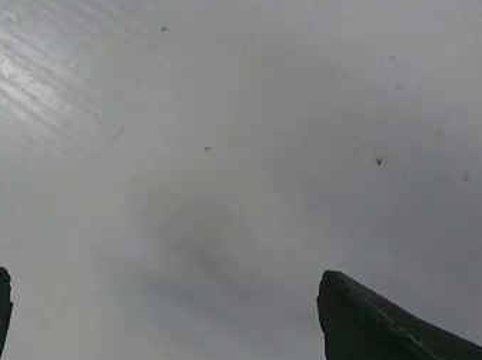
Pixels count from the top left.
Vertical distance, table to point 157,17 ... 0 millimeters
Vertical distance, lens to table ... 192 millimeters
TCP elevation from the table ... 58 millimeters
